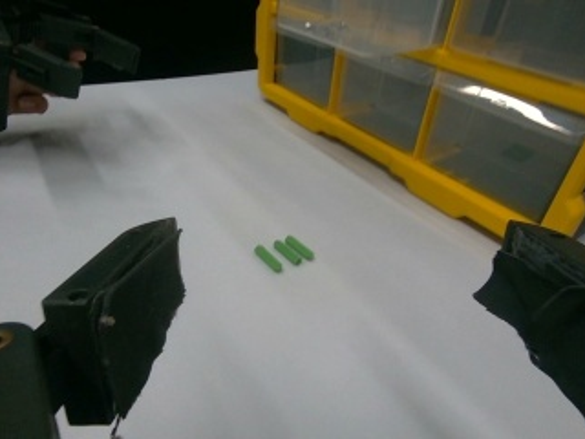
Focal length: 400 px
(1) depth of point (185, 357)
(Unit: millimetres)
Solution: That's 205 millimetres.
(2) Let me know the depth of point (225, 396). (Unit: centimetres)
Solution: 19.0 centimetres.
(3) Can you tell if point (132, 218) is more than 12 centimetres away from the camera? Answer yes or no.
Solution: Yes
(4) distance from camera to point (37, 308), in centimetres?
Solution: Estimated at 22.5 centimetres.
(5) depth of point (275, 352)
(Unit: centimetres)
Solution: The camera is 21.2 centimetres from point (275, 352).
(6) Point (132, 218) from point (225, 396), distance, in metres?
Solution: About 0.164 metres.
